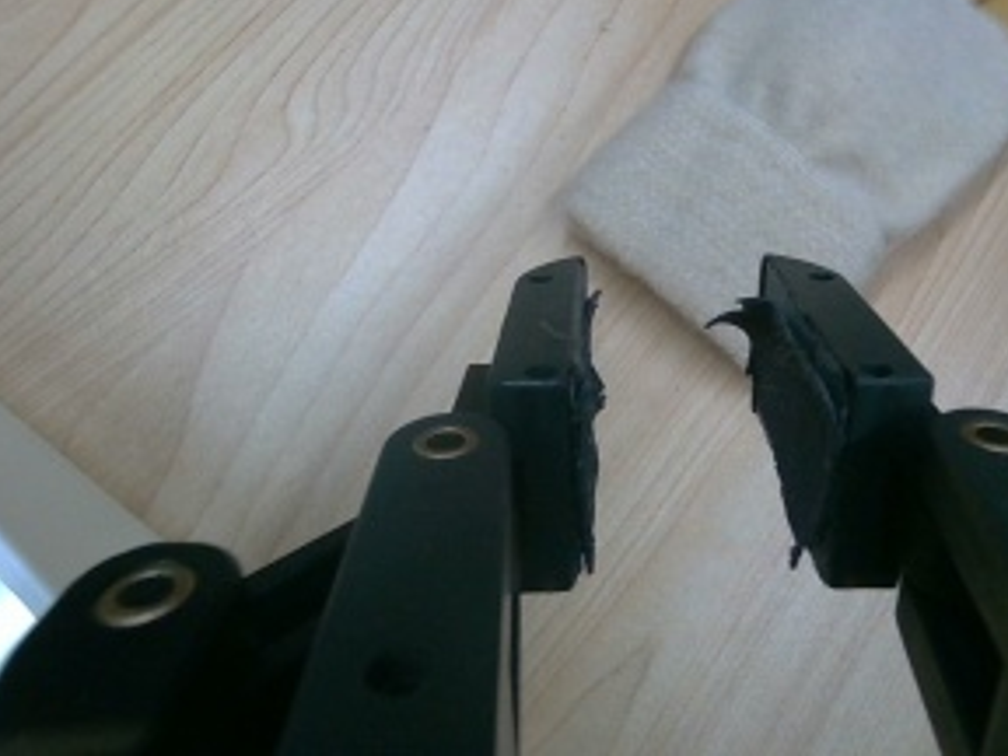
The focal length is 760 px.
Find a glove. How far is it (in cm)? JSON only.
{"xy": [855, 85], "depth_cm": 19.7}
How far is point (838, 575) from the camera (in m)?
0.09
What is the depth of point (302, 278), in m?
0.19
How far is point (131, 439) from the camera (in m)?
0.17
